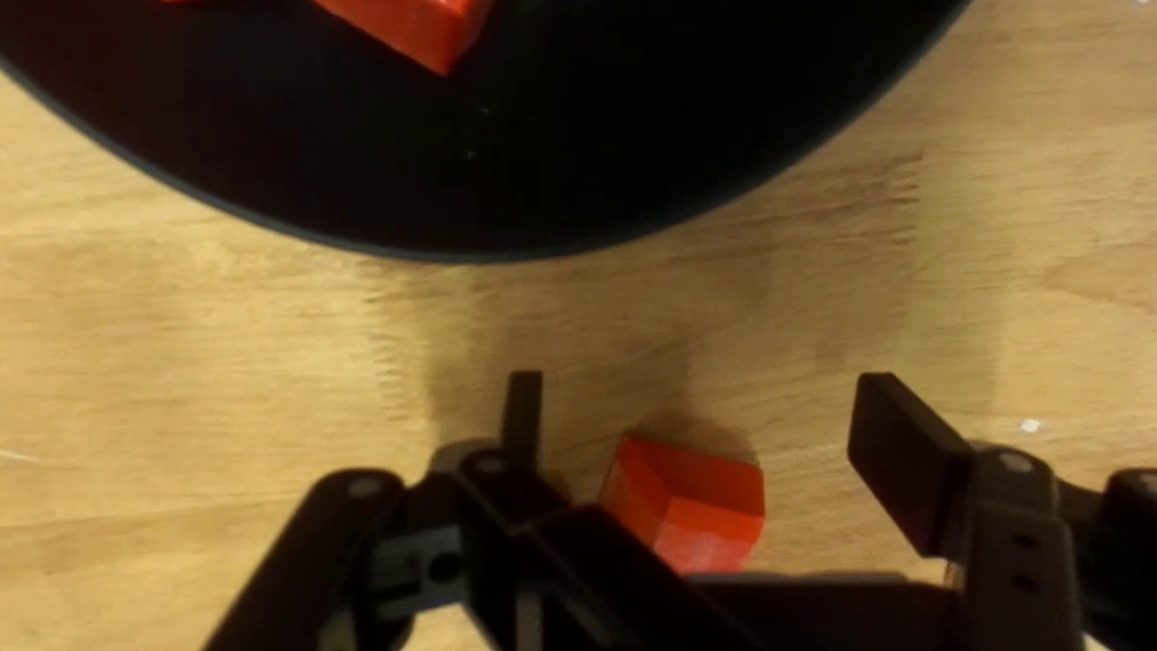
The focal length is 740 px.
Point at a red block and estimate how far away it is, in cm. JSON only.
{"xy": [693, 517], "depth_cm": 17.2}
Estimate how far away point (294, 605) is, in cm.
8.8
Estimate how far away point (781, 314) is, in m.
0.187
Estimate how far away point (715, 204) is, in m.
0.111
